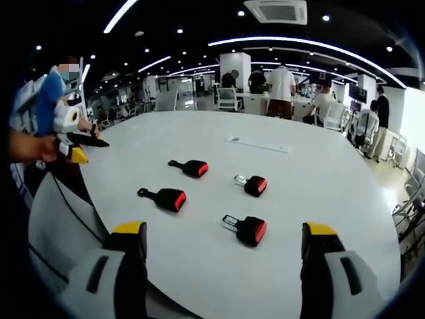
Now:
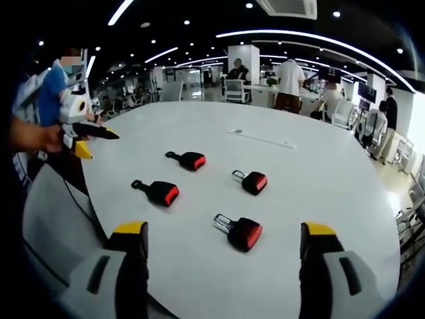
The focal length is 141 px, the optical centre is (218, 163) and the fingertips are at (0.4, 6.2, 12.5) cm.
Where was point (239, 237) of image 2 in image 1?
[246, 234]
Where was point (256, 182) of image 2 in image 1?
[257, 185]
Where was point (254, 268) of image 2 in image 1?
[261, 263]
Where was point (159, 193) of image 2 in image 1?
[168, 199]
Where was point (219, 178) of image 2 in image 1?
[222, 183]
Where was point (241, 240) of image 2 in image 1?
[249, 236]
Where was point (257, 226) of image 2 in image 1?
[262, 223]
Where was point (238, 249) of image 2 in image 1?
[247, 245]
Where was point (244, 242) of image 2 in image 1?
[252, 238]
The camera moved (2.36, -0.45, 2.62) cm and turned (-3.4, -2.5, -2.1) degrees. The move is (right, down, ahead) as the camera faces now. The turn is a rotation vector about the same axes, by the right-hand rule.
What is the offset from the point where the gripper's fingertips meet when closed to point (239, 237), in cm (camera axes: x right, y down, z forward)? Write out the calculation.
In image 1: (246, 234)
Lens distortion: too large to triangulate
Estimated depth ~ 20.2 cm
Right of the camera ~ 3.3 cm
Down from the camera ~ 12.0 cm
From the fingertips = (right, down, depth) - fingertips = (3.3, 12.0, 20.2) - (0.4, 6.2, 12.5) = (2.9, 5.8, 7.7) cm
Between the fingers? no
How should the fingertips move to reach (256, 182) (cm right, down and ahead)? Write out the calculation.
In image 1: (257, 185)
Lens distortion: small
With the camera's turn undone = (257, 185) rotated by (3.4, 2.5, 2.1) degrees = (263, 178)
Disparity in x = 263 - 256 = 7 px, too small to triangulate
Estimated depth ~ 30.2 cm
Right of the camera ~ 8.5 cm
Down from the camera ~ 4.3 cm
From the fingertips = (right, down, depth) - fingertips = (8.5, 4.3, 30.2) - (0.4, 6.2, 12.5) = (8.1, -1.9, 17.7) cm
Between the fingers? no
